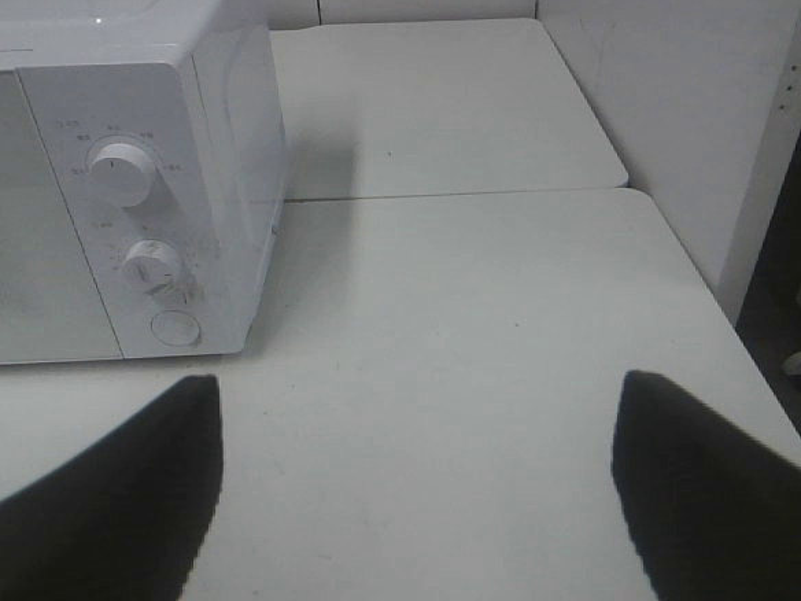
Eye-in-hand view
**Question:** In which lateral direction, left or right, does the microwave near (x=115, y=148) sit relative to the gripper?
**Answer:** left

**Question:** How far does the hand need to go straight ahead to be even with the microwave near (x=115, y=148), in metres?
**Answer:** 0.321m

